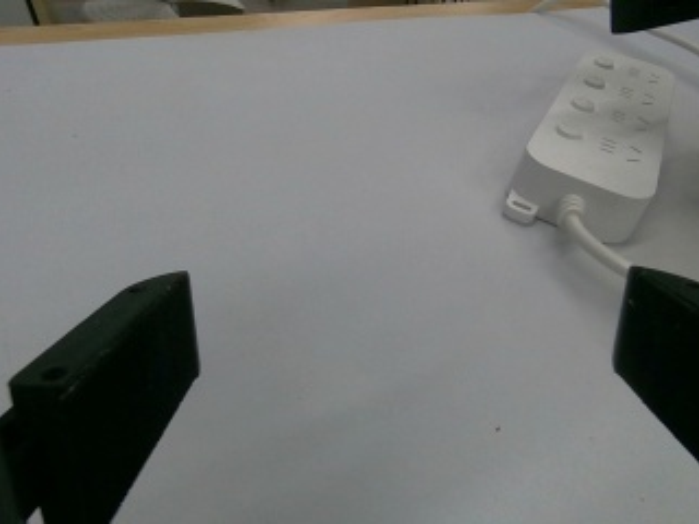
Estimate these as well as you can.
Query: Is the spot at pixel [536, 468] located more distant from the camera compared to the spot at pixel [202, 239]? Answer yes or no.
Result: No.
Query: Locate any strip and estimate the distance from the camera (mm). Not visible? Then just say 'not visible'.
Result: [599, 143], 256 mm
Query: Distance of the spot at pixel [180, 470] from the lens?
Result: 153 mm.
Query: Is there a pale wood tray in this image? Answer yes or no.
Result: No.
